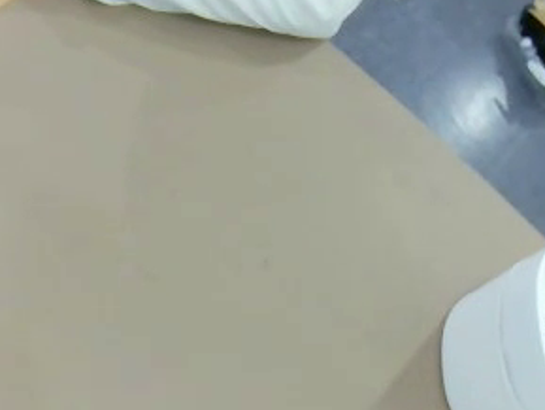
Determine whether point (46, 286) is located at a distance greater than 20 cm from the camera. Write 1 for yes and 0 for no.
1
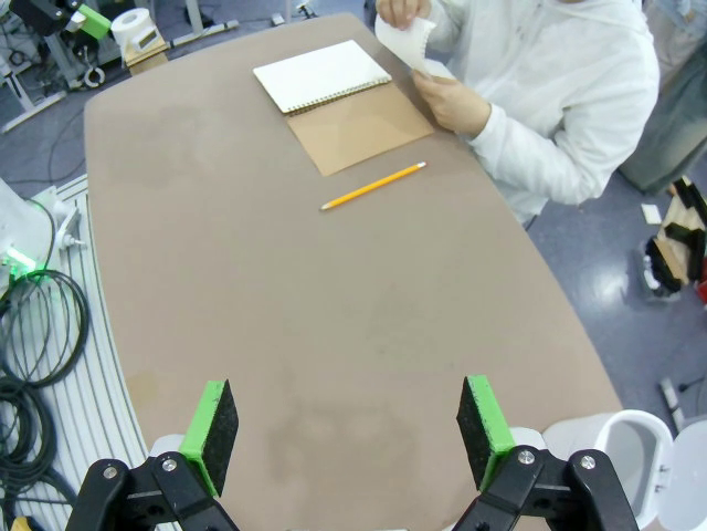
Determine whether point (212, 94) is located at a distance greater than 30 cm from the camera. Write 1 for yes and 0 for no.
1
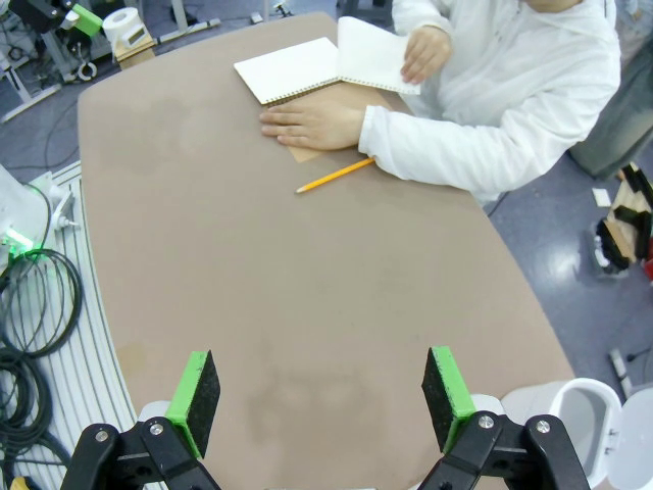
Determine whether point (553, 169) is located at a distance greater than 300 cm from the camera. Write 1 for yes and 0 for no.
0
